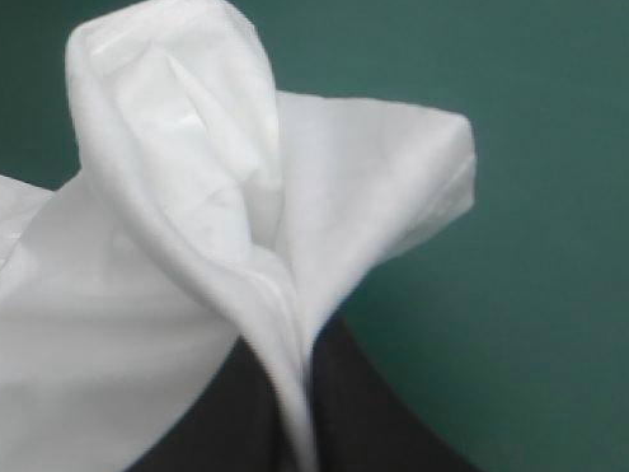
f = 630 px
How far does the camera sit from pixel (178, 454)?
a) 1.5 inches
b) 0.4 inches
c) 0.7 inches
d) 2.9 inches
d)

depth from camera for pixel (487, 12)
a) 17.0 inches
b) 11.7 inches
b)

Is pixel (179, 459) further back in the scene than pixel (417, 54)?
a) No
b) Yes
a)

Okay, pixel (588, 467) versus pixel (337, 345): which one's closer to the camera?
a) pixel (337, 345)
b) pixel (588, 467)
a)

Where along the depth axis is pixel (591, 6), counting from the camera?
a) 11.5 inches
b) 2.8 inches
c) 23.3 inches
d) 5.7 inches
a)

